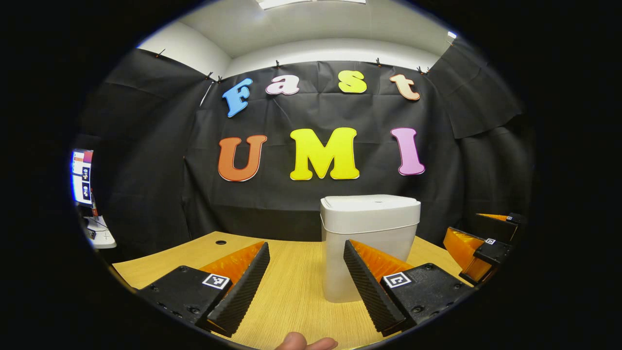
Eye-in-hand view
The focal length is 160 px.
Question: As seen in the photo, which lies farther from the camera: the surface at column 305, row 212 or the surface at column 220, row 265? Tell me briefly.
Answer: The surface at column 305, row 212, by depth.

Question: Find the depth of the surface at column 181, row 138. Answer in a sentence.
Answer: It's roughly 65.3 cm from the lens.

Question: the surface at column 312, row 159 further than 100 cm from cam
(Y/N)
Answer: N

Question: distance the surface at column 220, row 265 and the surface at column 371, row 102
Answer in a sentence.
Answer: My estimate is 96.7 cm.

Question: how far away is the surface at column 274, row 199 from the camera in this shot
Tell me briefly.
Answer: 71.2 cm from the camera.

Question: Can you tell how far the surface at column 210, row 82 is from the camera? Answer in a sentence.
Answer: I'd say 77.8 cm.

